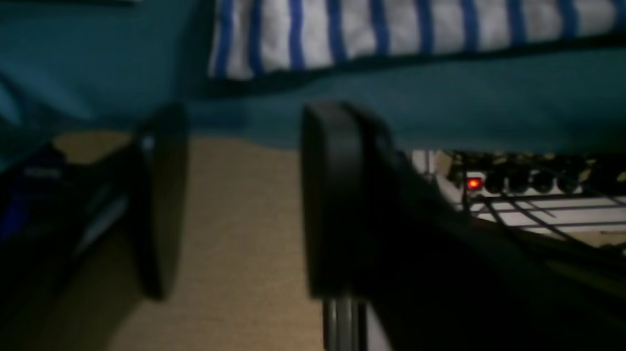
As far as I can tell, the spot at pixel [327, 92] is 198 mm from the camera.
In this image, the depth of the spot at pixel [55, 52] is roughly 200 mm.
The z-distance from the camera to the spot at pixel [587, 49] is 198 mm.
